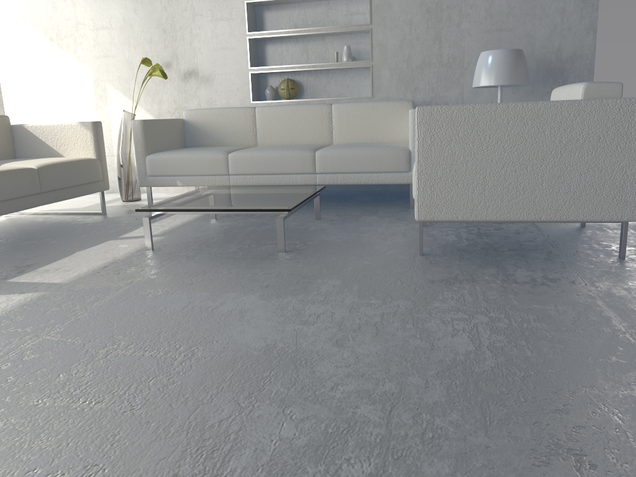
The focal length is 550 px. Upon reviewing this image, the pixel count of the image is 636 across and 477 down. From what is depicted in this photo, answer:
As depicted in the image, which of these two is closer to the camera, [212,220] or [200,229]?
[200,229]

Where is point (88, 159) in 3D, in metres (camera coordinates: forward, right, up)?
(3.37, -1.40, 0.48)

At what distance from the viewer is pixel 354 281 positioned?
1.94m

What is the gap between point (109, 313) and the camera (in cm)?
171

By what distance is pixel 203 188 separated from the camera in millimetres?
3162

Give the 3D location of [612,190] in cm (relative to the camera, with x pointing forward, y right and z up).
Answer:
(198, 106, 17)

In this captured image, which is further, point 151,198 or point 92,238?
point 151,198

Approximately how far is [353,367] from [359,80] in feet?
10.9

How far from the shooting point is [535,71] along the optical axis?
3779mm

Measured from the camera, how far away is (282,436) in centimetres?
101

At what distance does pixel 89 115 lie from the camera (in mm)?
4541

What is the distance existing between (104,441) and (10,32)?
15.1 feet

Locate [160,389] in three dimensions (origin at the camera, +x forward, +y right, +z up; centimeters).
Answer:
(121, -35, -33)

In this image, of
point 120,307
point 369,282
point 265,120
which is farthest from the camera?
point 265,120

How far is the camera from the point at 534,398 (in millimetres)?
1112

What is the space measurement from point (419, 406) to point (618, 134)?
4.55ft

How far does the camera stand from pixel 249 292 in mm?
1856

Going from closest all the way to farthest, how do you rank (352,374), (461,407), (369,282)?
(461,407) < (352,374) < (369,282)

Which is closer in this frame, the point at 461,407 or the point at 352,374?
the point at 461,407

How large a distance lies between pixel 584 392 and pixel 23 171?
2.75 m

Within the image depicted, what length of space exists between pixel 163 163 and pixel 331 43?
1628 mm

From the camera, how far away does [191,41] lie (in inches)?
166

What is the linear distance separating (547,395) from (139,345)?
1.00 metres
